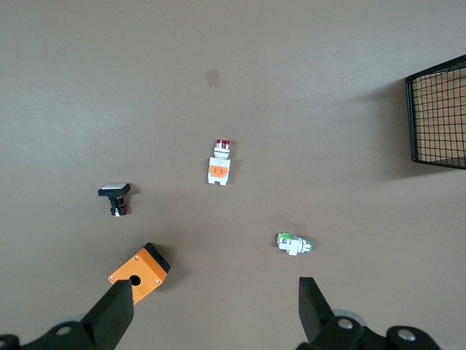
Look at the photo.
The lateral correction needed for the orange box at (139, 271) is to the left.
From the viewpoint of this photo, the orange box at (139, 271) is 20.2 in away.
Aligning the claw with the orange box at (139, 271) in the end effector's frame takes 6.5 in to the left and 5.4 in down.
